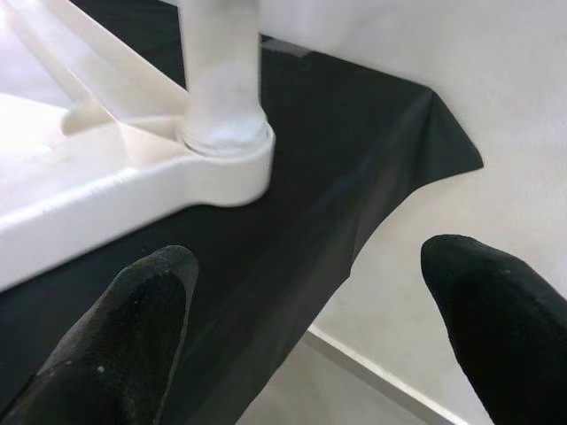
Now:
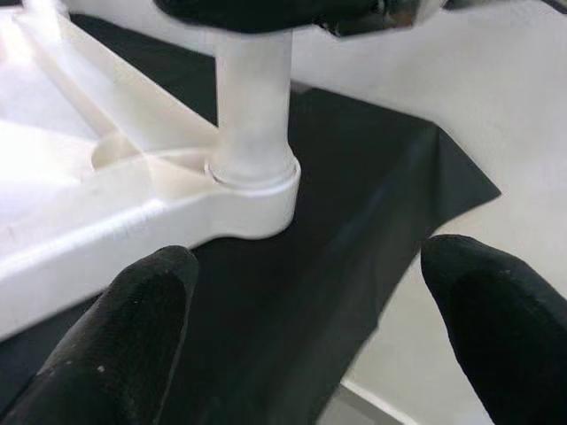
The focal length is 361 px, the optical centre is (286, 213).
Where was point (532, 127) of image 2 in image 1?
[518, 97]
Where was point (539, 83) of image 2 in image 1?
[527, 53]
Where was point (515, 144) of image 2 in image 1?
[501, 114]
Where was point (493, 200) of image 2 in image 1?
[480, 169]
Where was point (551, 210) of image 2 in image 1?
[534, 178]
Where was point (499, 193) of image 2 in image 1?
[485, 162]
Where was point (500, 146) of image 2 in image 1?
[488, 116]
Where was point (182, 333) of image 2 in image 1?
on the gripper
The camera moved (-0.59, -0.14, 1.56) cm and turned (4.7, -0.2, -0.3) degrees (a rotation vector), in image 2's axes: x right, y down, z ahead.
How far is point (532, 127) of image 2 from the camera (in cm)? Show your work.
In image 1: (518, 97)
Lens distortion: small
With the camera's turn undone = (518, 97) rotated by (-4.7, 0.2, 0.3) degrees = (515, 130)
Parallax in x = 515 − 532 = -17 px
Pixels from centre = 515 − 286 = 229 px
Depth = (focal length × move right − pixels from centre × move ahead) / parallax = (361 × (-0.59) − 229 × 1.56) / (-17) = (-212.99 − 357.24) / (-17) = -570.23 / (-17) = 33.5 cm
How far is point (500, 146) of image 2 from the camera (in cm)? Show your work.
In image 1: (488, 116)
Lens distortion: small
With the camera's turn undone = (488, 116) rotated by (-4.7, 0.2, 0.3) degrees = (486, 148)
Parallax in x = 486 − 500 = -14 px
Pixels from centre = 486 − 286 = 200 px
Depth = (focal length × move right − pixels from centre × move ahead) / parallax = (361 × (-0.59) − 200 × 1.56) / (-14) = (-212.99 − 312) / (-14) = -524.99 / (-14) = 37.5 cm
